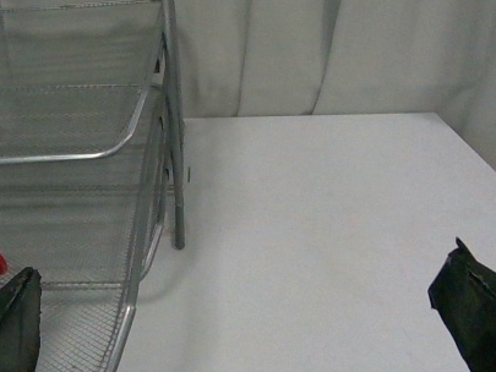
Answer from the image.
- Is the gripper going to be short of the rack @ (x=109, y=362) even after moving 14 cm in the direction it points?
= No.
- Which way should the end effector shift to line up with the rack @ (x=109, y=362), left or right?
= left
